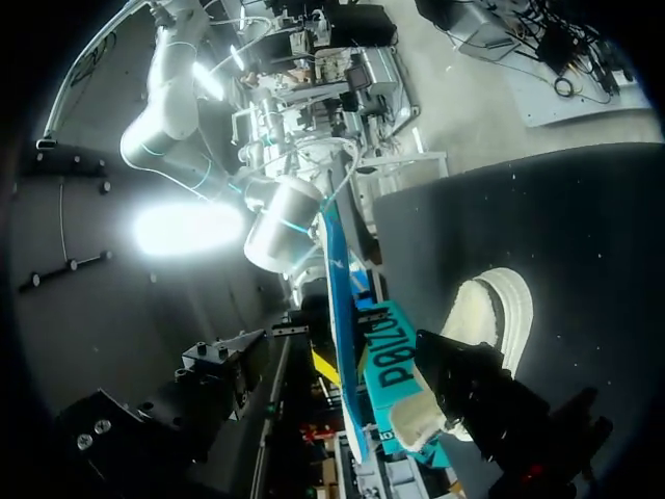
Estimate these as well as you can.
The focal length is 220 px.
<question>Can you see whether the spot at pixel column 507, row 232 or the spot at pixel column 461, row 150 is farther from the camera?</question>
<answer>The spot at pixel column 461, row 150</answer>
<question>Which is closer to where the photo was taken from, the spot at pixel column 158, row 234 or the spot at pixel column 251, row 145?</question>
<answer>The spot at pixel column 251, row 145</answer>
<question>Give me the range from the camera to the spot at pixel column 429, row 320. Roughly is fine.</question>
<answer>Approx. 409 mm</answer>
